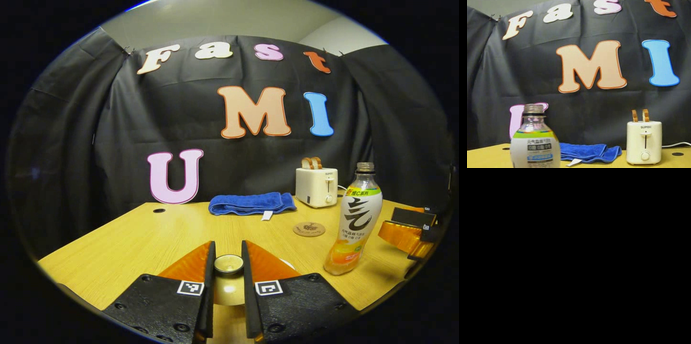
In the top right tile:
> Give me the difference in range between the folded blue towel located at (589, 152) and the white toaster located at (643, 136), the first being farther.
111 mm
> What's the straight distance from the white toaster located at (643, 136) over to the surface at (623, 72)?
448 mm
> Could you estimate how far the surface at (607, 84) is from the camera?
792 mm
